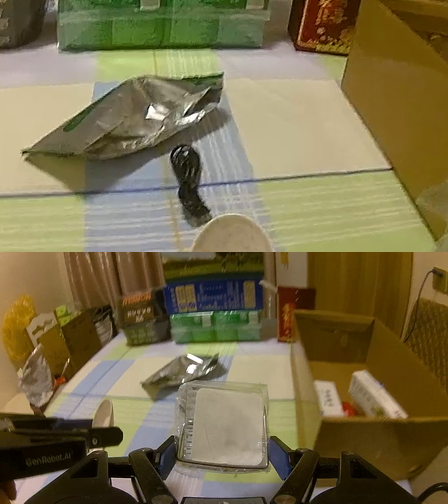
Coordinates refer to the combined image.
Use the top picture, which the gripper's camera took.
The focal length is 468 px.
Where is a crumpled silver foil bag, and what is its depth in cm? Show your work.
Position in the image: (138, 121)
Edge pixels: (109, 91), (142, 150)
Apparent span = sqrt((142 - 109)^2 + (150 - 91)^2) = 68 px
Physical span ≈ 5.8 cm
Distance = focal length * physical span / apparent span = 468 * 5.8 / 68 = 39.9 cm
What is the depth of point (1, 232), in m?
0.317
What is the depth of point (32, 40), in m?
0.545
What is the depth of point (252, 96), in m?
0.505
